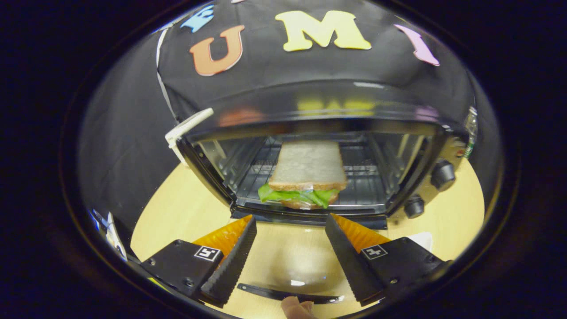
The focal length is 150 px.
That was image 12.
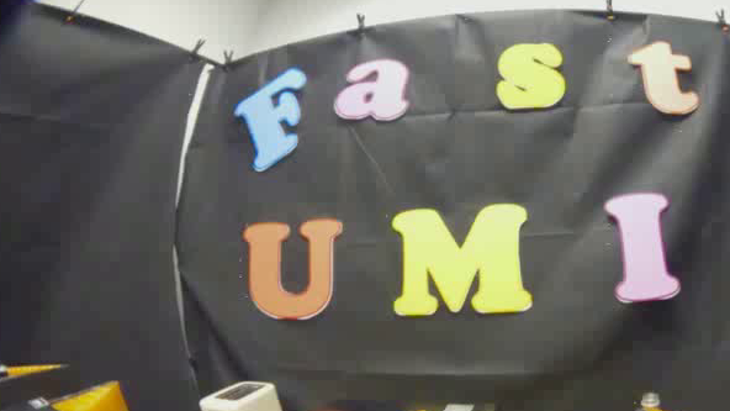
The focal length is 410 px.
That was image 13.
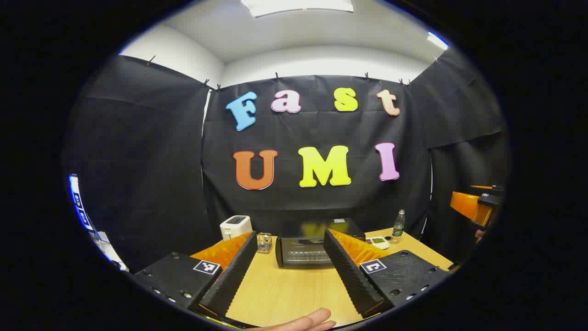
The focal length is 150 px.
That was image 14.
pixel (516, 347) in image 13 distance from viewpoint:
862 millimetres
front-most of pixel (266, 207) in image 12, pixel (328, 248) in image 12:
Pixel (328, 248) in image 12
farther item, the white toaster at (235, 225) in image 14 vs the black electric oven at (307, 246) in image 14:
The white toaster
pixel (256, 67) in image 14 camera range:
1078 millimetres
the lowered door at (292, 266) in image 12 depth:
166 millimetres
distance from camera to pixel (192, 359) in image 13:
1162 millimetres
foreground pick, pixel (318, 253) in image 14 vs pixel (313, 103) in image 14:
Pixel (318, 253) in image 14
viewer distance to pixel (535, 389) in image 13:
812 millimetres
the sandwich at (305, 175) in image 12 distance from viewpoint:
218 millimetres
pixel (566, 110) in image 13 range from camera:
968 millimetres
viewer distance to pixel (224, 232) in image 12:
102 millimetres
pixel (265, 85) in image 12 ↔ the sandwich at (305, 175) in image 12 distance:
488 millimetres
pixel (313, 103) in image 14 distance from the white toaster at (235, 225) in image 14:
1004 millimetres
